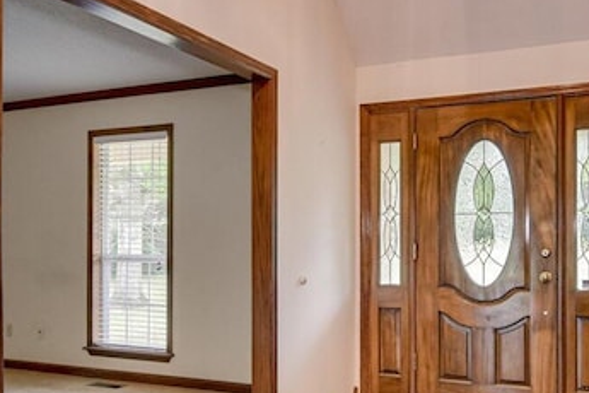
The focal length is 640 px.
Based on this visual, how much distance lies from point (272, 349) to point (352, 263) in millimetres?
1150

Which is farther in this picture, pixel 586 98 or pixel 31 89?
pixel 31 89

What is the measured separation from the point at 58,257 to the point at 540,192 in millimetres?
4169

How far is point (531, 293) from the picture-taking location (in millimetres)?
3775

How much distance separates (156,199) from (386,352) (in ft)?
7.77

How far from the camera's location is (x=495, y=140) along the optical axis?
395 cm

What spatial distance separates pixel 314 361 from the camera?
3.78 metres

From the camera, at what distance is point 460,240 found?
403cm

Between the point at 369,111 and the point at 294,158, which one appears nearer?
the point at 294,158

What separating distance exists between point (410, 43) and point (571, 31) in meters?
1.00

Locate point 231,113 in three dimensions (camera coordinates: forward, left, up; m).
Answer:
(5.09, 0.48, 0.64)

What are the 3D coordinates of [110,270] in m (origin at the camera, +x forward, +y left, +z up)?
(5.64, 1.56, -0.65)

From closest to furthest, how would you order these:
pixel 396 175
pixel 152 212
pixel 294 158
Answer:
pixel 294 158
pixel 396 175
pixel 152 212

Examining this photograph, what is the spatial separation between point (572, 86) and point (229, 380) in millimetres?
3261

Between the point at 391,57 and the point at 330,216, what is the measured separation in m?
1.18

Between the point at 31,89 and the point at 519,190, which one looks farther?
the point at 31,89

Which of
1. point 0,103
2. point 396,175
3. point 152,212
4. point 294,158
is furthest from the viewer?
point 152,212

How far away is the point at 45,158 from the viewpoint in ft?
19.6

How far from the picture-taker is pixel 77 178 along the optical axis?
5.78m

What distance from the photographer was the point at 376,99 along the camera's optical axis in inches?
173

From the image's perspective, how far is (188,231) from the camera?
5.22 metres

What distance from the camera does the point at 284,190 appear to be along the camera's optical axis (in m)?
3.52

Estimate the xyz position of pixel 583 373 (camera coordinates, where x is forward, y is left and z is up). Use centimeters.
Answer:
(362, -174, -107)
